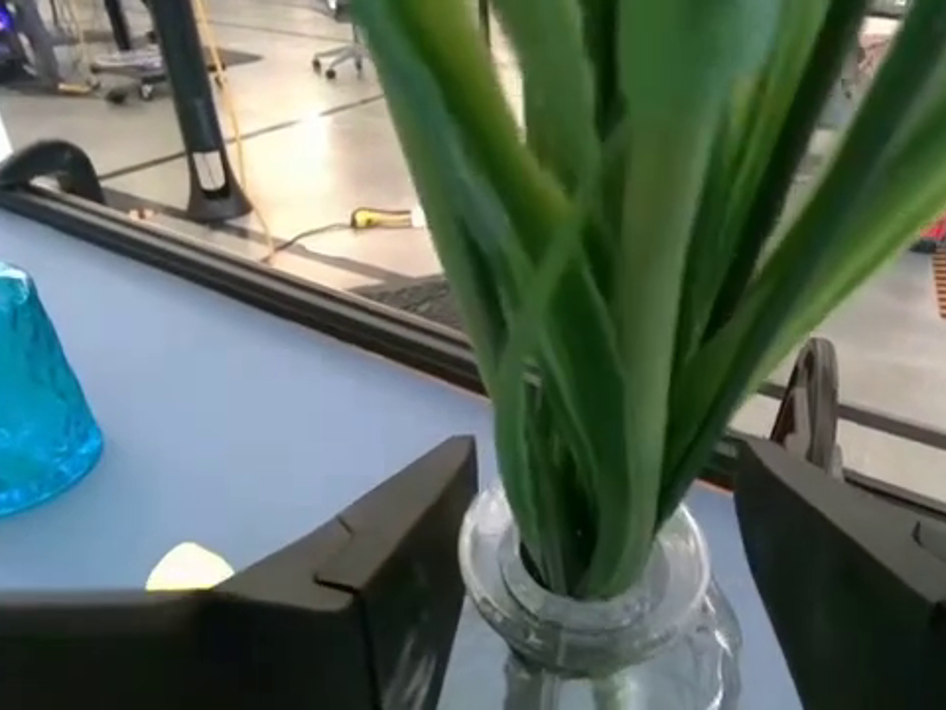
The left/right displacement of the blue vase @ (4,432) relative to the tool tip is 22cm left.
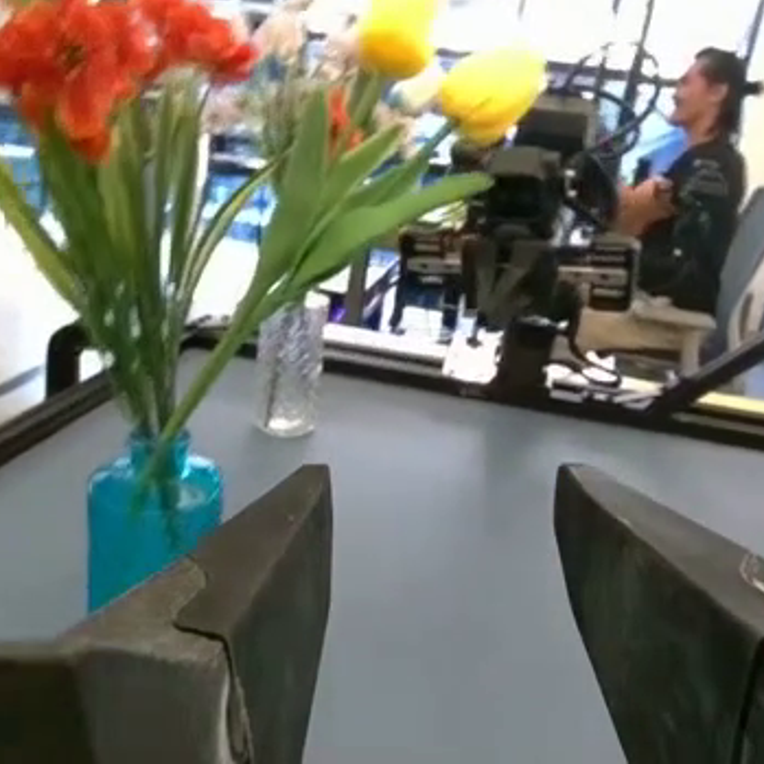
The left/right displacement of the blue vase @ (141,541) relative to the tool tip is 12cm left.
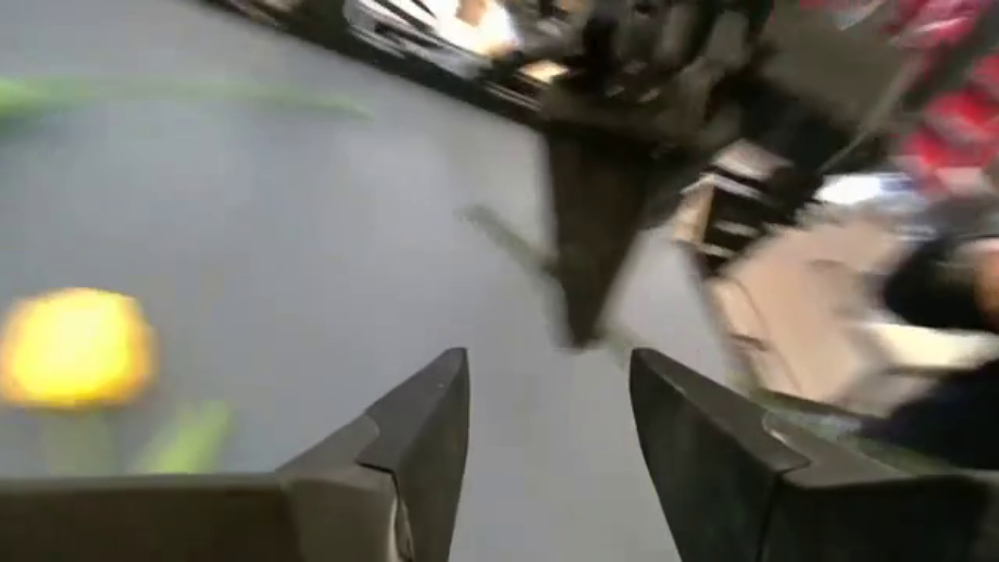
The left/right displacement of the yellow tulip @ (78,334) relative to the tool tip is 16cm left.
